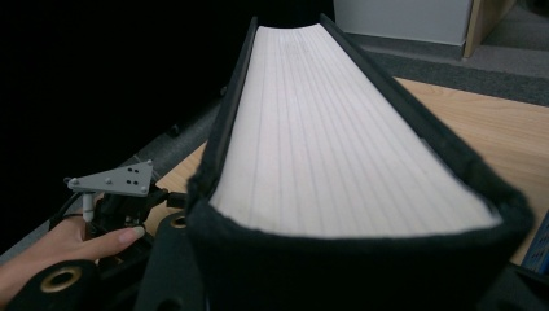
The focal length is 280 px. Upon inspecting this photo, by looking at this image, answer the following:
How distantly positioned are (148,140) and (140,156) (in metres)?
0.20

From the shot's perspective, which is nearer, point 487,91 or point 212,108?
point 487,91

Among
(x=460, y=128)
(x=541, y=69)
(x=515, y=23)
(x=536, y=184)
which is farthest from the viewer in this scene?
(x=515, y=23)

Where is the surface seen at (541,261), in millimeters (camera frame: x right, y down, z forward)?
(178, 70, 186)

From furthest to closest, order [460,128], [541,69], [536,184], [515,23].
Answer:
1. [515,23]
2. [541,69]
3. [460,128]
4. [536,184]

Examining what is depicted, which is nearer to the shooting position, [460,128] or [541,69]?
[460,128]

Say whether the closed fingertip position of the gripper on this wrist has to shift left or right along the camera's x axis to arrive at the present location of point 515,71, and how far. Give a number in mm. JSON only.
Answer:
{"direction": "right", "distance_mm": 1032}

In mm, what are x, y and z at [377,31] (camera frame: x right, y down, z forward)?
(585, -696, 1577)

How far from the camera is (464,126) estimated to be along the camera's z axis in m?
0.38

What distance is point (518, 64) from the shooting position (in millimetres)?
1226

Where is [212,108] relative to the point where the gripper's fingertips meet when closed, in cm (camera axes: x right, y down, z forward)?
(-38.4, -29.8, 163.3)

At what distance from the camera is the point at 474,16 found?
121.6cm

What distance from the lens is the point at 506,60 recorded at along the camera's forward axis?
49.75 inches

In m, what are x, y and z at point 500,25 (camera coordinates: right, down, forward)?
(1.174, -0.672, 1.444)

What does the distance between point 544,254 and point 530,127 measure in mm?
236

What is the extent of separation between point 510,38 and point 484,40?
3.94 inches

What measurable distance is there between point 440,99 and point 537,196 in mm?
186

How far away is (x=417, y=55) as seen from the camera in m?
1.49

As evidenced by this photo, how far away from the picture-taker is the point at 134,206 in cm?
32.1

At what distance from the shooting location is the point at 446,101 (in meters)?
0.42

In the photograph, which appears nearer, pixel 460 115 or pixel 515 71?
pixel 460 115

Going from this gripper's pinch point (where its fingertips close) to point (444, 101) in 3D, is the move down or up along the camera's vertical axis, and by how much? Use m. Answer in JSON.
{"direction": "up", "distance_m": 0.087}

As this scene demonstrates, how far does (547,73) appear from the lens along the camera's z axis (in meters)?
1.14

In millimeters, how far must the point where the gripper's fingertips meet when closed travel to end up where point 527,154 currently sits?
358

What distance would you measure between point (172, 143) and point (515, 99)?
162.7cm

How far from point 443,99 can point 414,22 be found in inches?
48.29

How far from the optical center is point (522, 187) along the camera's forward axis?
0.30 m
